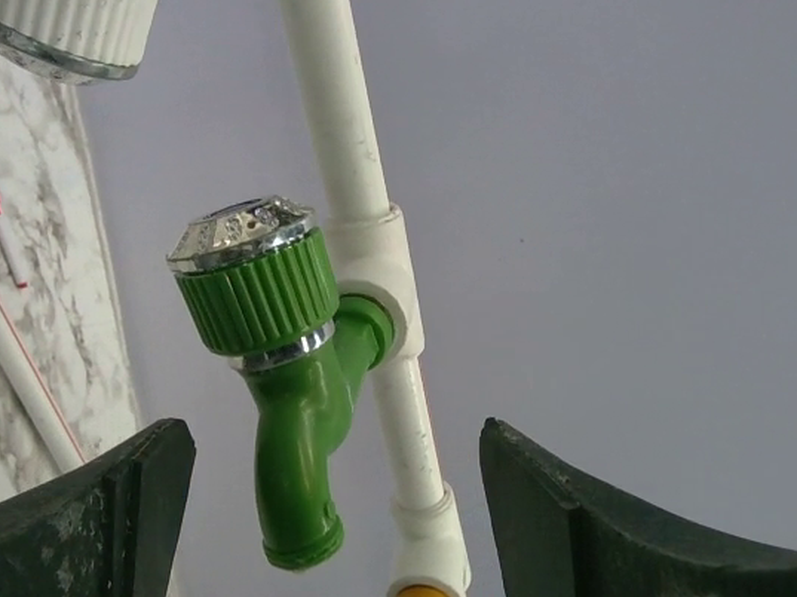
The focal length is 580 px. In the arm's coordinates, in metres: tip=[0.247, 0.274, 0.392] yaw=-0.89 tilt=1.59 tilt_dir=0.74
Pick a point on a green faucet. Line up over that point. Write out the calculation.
Green faucet: at (251, 268)
Going straight down, the gripper lands at: (330, 422)
Error right in the picture ≈ -0.043 m
Error up in the picture ≈ 0.013 m
Picture right, in the arm's axes = (cos(yaw), sin(yaw)) = (cos(-0.89), sin(-0.89)) = (0.629, -0.777)
Picture up, in the arm's axes = (-sin(yaw), cos(yaw)) = (0.777, 0.629)
Move = error right × picture right + error up × picture up = -0.043 × (0.629, -0.777) + 0.013 × (0.777, 0.629) = (-0.017, 0.042) m
Goal = tip + move = (0.247, 0.274) + (-0.017, 0.042) = (0.230, 0.316) m
Length of the move = √((-0.017)² + 0.042²) = 0.045 m
Lined up before moving (within 0.02 m)? 0.045 ≥ 0.02, so no
